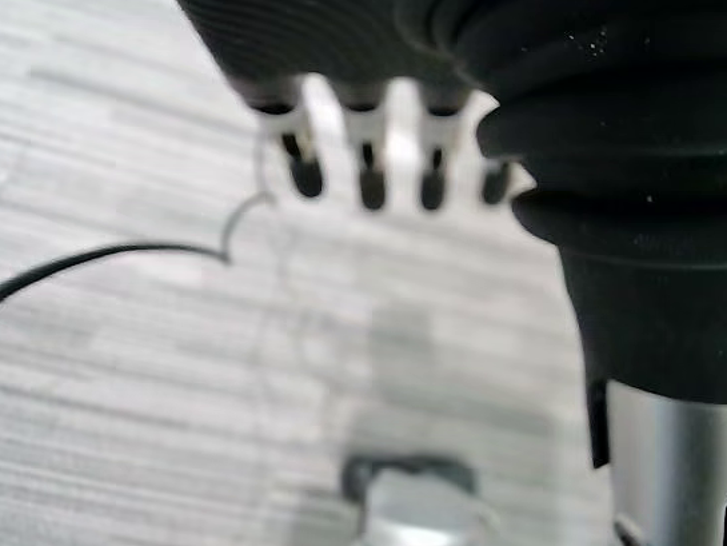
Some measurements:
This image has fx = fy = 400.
I wonder if pixel 271,545 is further away from the camera than pixel 182,266. Return a boolean.
=> false
camera to pixel 143,410 distance pls
Measure in centimeters. Answer in a sentence.
=> The depth of pixel 143,410 is 52.3 cm.
What is the distance between the camera and pixel 384,526? Measure in centimeters. Answer in a sentence.
=> By my estimate, pixel 384,526 is 29.1 cm from the camera.
